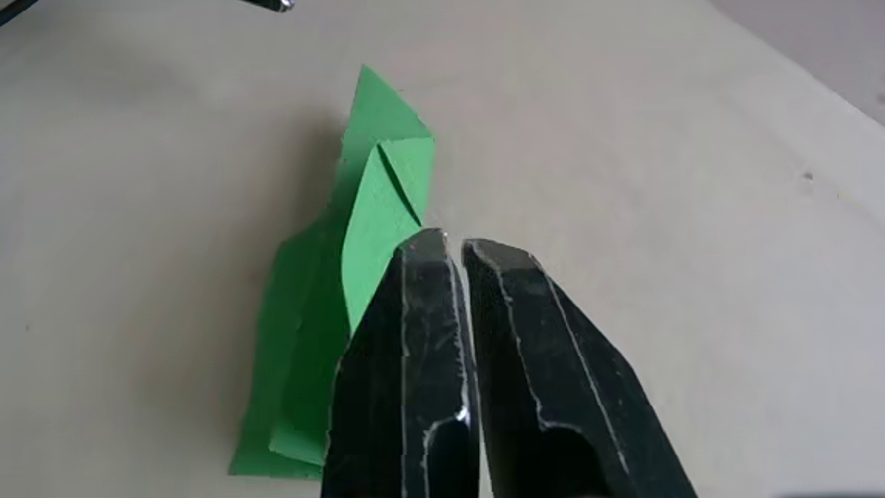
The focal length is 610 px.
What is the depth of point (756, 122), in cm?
24.4
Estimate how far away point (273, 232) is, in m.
0.199
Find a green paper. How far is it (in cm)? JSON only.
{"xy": [398, 153], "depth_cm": 19.2}
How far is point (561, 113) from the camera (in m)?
0.242
